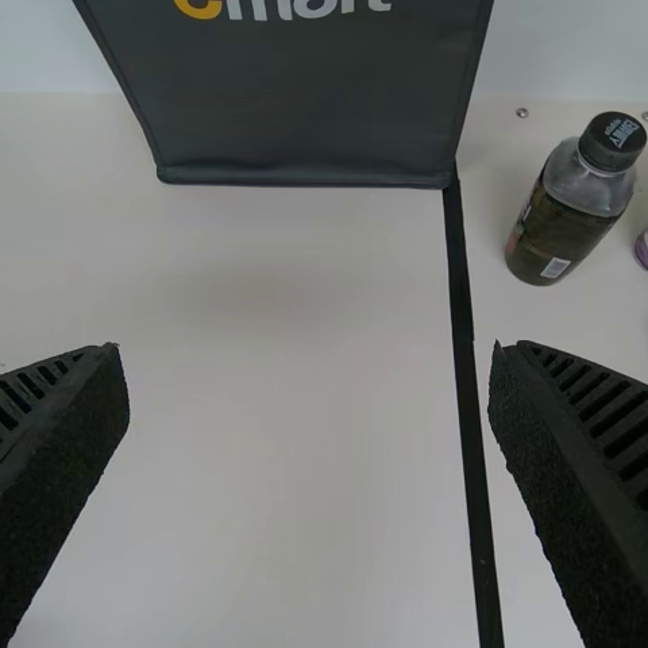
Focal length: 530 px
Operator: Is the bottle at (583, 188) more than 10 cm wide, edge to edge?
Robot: No.
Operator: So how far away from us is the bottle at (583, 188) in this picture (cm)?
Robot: About 38 cm.
